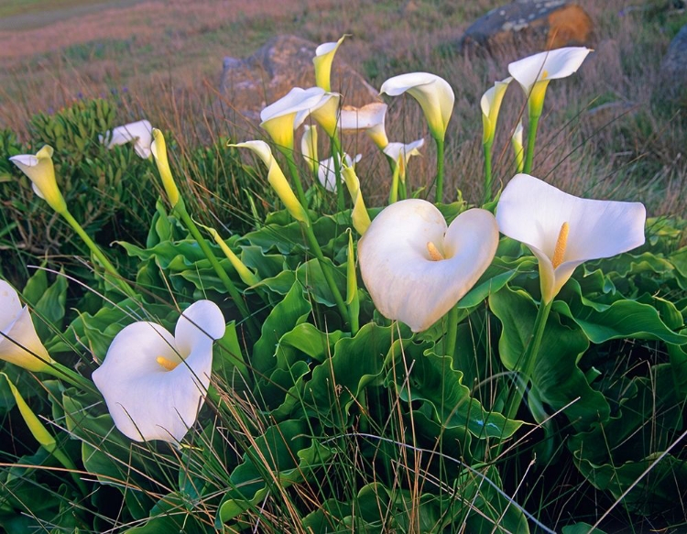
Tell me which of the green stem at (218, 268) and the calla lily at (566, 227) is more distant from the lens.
green stem
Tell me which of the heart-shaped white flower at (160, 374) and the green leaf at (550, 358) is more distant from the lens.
green leaf
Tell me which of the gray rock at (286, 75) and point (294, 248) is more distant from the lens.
gray rock at (286, 75)
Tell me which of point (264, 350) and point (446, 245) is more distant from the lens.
point (264, 350)
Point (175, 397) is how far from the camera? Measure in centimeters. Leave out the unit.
73.1
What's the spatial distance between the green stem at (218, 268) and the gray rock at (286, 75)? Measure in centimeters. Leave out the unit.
248.5
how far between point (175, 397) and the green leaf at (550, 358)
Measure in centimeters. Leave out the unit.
41.5
